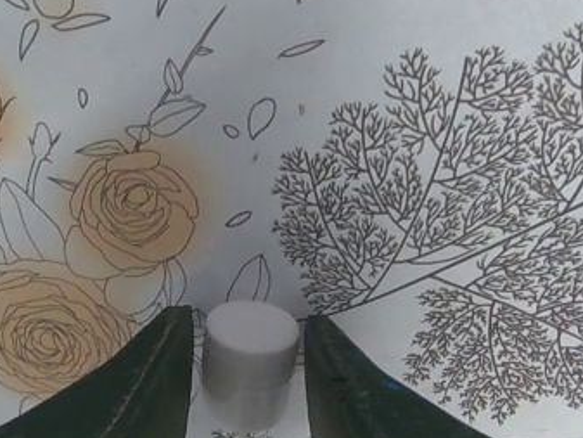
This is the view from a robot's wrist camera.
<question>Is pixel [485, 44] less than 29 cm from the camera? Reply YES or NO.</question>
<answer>YES</answer>
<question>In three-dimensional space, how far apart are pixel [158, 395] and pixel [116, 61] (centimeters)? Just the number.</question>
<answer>6.6</answer>
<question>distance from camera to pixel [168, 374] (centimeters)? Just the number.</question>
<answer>10.7</answer>
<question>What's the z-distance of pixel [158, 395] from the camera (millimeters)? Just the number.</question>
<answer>95</answer>
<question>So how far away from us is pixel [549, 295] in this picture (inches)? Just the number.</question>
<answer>5.7</answer>
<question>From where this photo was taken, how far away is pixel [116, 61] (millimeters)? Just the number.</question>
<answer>128</answer>
